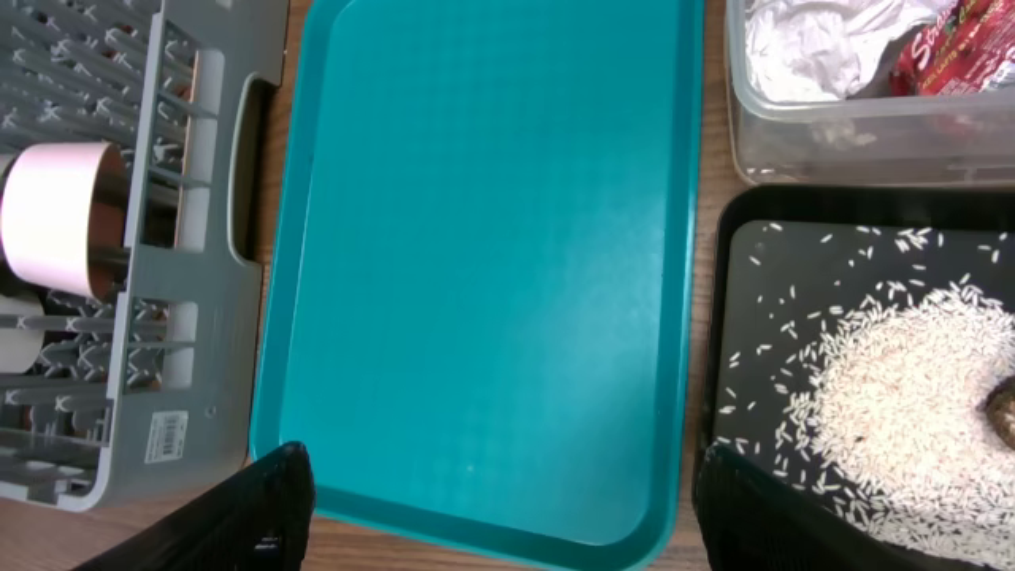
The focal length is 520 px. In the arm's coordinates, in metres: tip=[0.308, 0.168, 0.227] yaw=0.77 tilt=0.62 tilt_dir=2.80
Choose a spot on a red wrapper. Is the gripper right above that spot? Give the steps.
Red wrapper: at (957, 61)
Going straight down, the gripper lands at: (618, 383)
Error right in the picture ≈ 0.178 m
Error up in the picture ≈ 0.171 m
Picture right, in the arm's axes = (cos(yaw), sin(yaw)) = (cos(0.77), sin(0.77)) = (0.718, 0.696)
Picture up, in the arm's axes = (-sin(yaw), cos(yaw)) = (-0.696, 0.718)
Move = error right * picture right + error up * picture up = 0.178 * (0.718, 0.696) + 0.171 * (-0.696, 0.718) = (0.009, 0.247) m
Goal = tip + move = (0.308, 0.168) + (0.009, 0.247) = (0.317, 0.415) m
Length of the move = sqrt(0.009^2 + 0.247^2) = 0.247 m
Lined up (within 0.02 m)? 0.247 >= 0.02, so no
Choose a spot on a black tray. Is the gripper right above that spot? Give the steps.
Black tray: at (974, 211)
Going straight down, the gripper lands at: (618, 383)
Error right in the picture ≈ 0.182 m
Error up in the picture ≈ 0.091 m
Picture right, in the arm's axes = (cos(yaw), sin(yaw)) = (cos(0.77), sin(0.77)) = (0.718, 0.696)
Picture up, in the arm's axes = (-sin(yaw), cos(yaw)) = (-0.696, 0.718)
Move = error right * picture right + error up * picture up = 0.182 * (0.718, 0.696) + 0.091 * (-0.696, 0.718) = (0.067, 0.192) m
Goal = tip + move = (0.308, 0.168) + (0.067, 0.192) = (0.375, 0.360) m
Length of the move = sqrt(0.067^2 + 0.192^2) = 0.203 m
Lined up (within 0.02 m)? 0.203 >= 0.02, so no
